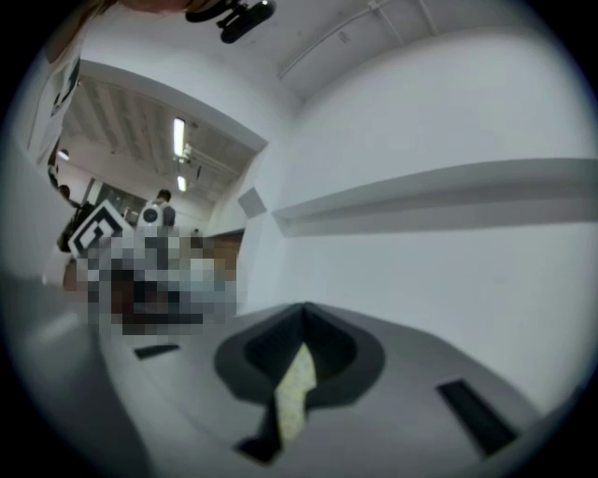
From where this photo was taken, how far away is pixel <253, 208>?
112.0cm
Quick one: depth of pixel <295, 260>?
89.8cm
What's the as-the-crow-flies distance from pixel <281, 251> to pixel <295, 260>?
17.9cm
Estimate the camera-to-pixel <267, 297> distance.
93.7cm
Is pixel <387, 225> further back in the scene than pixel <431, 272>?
yep
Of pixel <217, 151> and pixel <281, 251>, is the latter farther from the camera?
nope
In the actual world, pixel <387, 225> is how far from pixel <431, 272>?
24.7cm
